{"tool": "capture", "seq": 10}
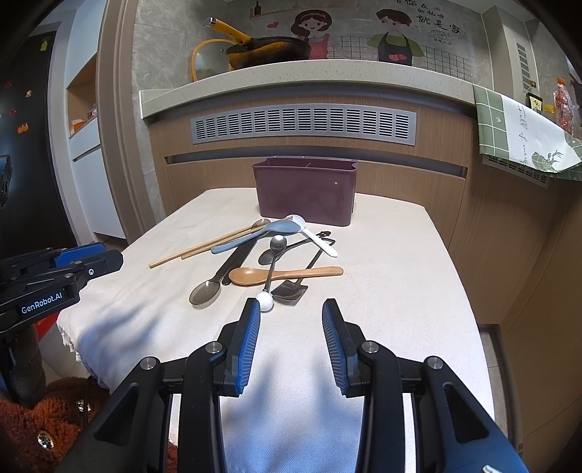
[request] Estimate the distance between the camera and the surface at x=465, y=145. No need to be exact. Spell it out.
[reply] thirty-six centimetres
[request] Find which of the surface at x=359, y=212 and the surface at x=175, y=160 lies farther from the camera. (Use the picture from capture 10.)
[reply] the surface at x=175, y=160
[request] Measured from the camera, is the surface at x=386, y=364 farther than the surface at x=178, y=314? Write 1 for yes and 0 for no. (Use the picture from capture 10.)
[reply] 0
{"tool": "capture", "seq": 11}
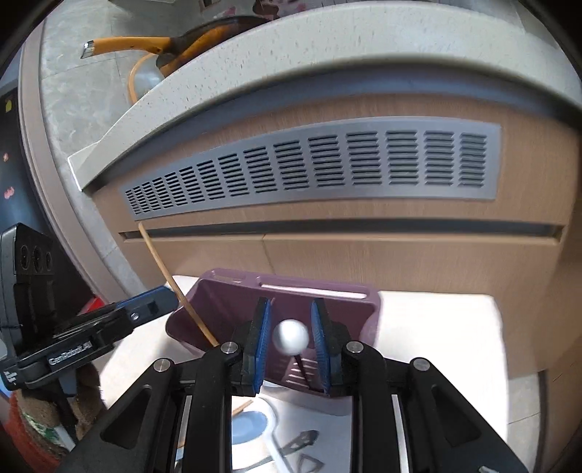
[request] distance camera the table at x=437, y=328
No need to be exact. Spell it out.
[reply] twenty-one centimetres
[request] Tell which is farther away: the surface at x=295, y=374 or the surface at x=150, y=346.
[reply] the surface at x=150, y=346
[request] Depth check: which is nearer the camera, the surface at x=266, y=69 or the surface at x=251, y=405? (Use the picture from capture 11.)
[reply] the surface at x=266, y=69
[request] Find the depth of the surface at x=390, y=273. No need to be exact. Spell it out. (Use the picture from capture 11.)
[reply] twenty-six centimetres
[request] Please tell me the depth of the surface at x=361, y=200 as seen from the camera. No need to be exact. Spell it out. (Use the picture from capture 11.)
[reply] twenty-two centimetres
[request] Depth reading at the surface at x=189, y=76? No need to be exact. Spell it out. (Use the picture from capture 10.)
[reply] sixty-six centimetres
